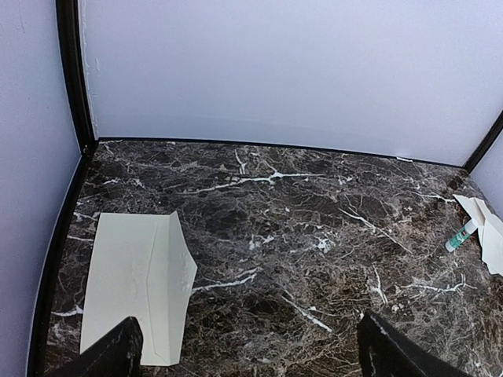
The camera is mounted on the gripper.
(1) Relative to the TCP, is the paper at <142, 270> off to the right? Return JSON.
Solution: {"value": false}
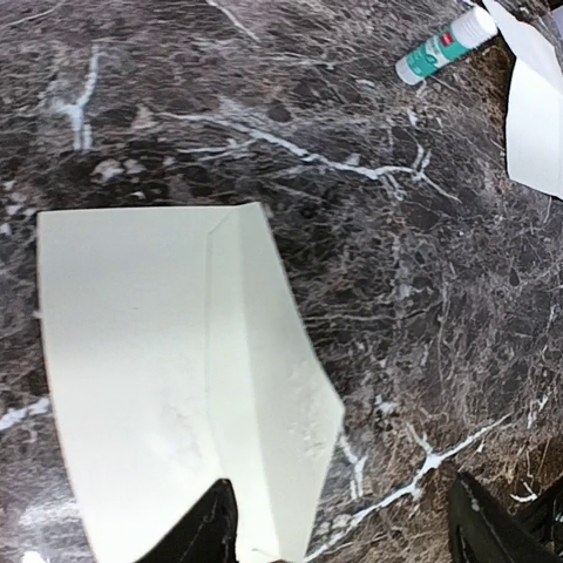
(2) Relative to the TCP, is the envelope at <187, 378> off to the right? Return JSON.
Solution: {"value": false}
